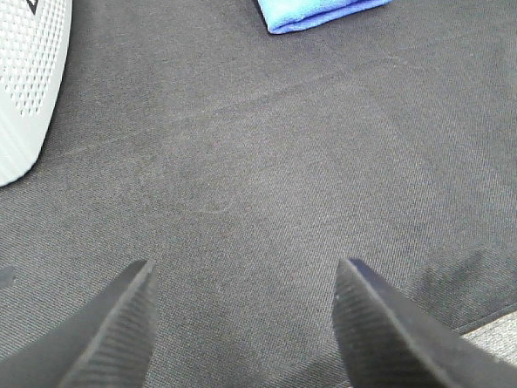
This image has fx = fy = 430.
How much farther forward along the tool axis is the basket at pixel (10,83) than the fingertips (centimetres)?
about 25.8 centimetres

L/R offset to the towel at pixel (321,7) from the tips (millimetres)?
right by 93 millimetres

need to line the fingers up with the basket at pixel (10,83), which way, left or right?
left

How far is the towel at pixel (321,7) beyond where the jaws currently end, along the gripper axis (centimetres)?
about 42.9 centimetres

